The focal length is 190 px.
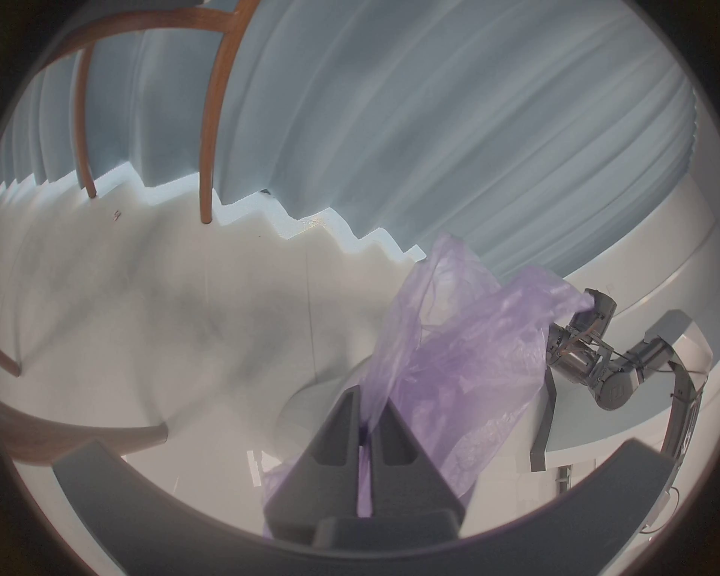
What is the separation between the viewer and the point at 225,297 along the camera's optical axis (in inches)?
12.51

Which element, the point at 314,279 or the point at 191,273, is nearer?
the point at 191,273

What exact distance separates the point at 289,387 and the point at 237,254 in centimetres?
28.9

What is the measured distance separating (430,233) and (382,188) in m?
0.279

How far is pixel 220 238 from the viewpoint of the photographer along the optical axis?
0.360 meters

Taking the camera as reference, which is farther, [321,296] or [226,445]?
[321,296]

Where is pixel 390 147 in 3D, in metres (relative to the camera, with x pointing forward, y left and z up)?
(0.392, -0.072, 0.331)

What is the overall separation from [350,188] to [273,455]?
1.955ft

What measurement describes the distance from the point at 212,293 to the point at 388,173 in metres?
0.466

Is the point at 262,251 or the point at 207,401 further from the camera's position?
the point at 262,251

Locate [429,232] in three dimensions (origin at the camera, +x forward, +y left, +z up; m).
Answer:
(0.630, -0.239, 0.192)

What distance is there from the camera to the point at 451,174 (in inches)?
18.56

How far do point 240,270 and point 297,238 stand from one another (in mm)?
177

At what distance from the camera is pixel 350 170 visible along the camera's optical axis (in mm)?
419

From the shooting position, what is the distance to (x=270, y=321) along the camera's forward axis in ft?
1.148

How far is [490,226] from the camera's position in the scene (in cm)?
64.1

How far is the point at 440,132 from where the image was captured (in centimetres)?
33.3

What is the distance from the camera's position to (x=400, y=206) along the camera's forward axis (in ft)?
1.905

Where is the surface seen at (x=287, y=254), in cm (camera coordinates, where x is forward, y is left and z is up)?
(44.7, 17.5, 8.3)

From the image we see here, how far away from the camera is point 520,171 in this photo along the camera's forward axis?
16.45 inches

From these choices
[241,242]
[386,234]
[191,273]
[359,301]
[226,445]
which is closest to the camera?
[226,445]

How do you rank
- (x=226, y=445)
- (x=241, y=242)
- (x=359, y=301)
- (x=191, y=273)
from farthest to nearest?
(x=359, y=301)
(x=241, y=242)
(x=191, y=273)
(x=226, y=445)

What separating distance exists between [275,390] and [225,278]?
0.233 m
